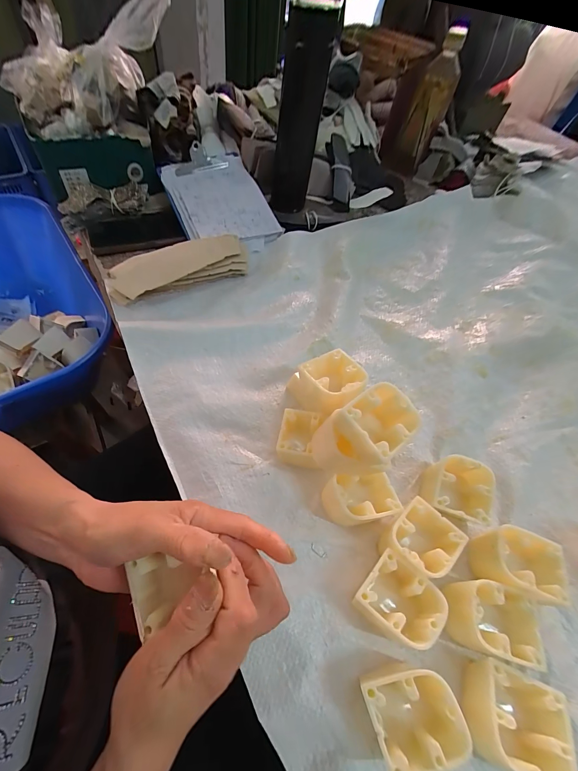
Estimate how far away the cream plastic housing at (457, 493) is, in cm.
28.6
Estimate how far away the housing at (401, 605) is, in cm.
23.8
